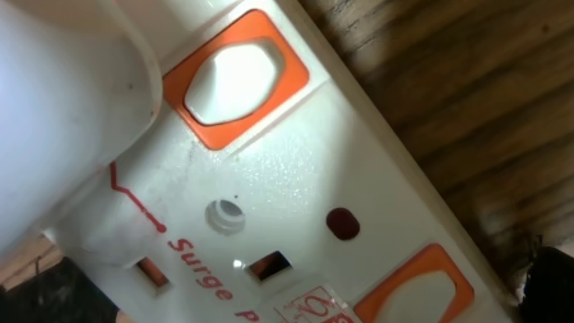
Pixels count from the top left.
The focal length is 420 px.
Is the 0.035 meters finger gap too small to fit the orange-framed switch?
=> no
in the photo, does the strip have to go down or up to get to the orange-framed switch?
=> up
